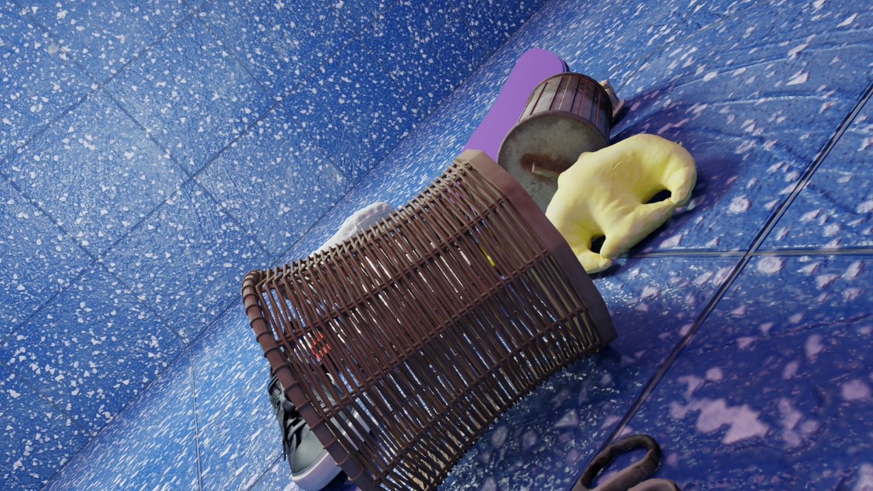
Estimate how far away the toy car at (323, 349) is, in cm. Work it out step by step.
Edges: (317, 331), (337, 371)
Actual span across the line of sight ≈ 6.8 cm
Span in the image = √((337 - 317)² + (371 - 331)²) = 45 px
Focal length ≈ 630 px
Distance = focal length × actual span / span in the image = 630 × 6.8 / 45 = 95.2 cm
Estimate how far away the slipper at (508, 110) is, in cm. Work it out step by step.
Edges: (542, 49), (462, 152)
Actual span across the line of sight ≈ 20.2 cm
Span in the image = √((542 - 462)² + (152 - 49)²) = 130 px
Distance = focal length × actual span / span in the image = 630 × 20.2 / 130 = 97.9 cm
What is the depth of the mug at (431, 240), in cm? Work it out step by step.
Edges: (392, 223), (480, 248)
Actual span across the line of sight ≈ 12.1 cm
Span in the image = √((480 - 392)² + (248 - 223)²) = 91 px
Distance = focal length × actual span / span in the image = 630 × 12.1 / 91 = 83.8 cm
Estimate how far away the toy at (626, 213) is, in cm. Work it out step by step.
Edges: (563, 238), (680, 144)
Actual span across the line of sight ≈ 14.9 cm
Span in the image = √((680 - 563)² + (238 - 144)²) = 150 px
Distance = focal length × actual span / span in the image = 630 × 14.9 / 150 = 62.6 cm
